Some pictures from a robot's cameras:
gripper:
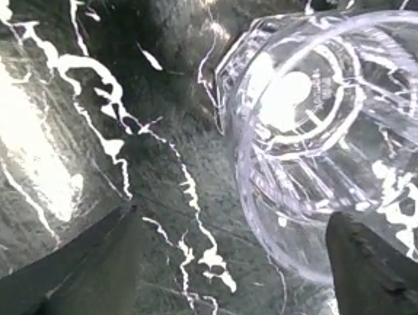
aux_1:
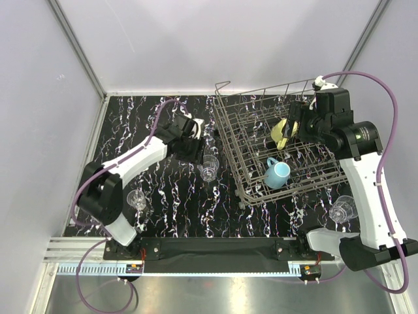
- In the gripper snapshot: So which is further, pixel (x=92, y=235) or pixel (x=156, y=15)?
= pixel (x=156, y=15)
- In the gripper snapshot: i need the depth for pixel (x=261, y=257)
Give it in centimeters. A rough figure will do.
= 27
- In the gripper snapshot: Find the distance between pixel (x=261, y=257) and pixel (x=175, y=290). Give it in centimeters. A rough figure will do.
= 4
